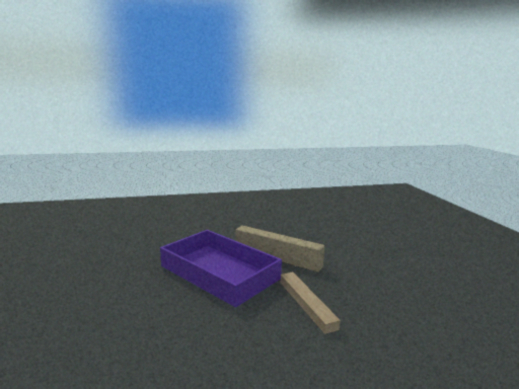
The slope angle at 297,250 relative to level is 89 deg.
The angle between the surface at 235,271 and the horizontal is 0 deg.
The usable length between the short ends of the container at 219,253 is 10.1 centimeters.
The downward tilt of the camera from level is 17 deg.
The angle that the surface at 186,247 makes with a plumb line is 1 deg.
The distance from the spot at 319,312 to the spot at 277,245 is 10.5 centimeters.
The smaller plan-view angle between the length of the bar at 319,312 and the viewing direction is 23 deg.
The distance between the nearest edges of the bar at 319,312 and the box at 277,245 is 2.7 centimeters.
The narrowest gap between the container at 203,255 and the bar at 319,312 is 0.4 centimeters.
